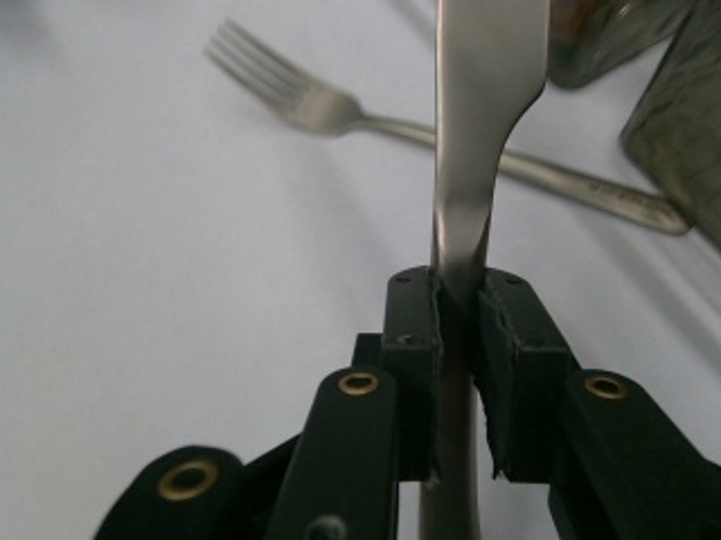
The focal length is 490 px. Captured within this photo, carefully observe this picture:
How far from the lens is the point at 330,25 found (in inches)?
8.91

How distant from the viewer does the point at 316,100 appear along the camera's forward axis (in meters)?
0.209

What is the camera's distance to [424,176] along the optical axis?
0.610 feet

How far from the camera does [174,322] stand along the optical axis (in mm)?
178

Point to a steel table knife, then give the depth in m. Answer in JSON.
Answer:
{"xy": [487, 124], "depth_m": 0.091}

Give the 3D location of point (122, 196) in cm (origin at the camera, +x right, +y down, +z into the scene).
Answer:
(-9.4, -2.9, 20.4)

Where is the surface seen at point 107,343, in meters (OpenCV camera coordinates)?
(-0.088, 0.026, 0.179)

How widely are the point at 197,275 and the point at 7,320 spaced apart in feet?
0.232

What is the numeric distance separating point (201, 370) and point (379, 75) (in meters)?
0.138

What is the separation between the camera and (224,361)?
16.9cm

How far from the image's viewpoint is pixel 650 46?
7.51 inches

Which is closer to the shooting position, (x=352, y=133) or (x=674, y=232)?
(x=674, y=232)

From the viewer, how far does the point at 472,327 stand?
9.8cm

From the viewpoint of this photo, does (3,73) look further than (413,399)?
Yes

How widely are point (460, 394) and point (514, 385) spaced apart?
26 millimetres

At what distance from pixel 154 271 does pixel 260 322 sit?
0.048 meters

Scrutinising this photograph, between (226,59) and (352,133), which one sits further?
(226,59)

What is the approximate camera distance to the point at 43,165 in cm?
21.8
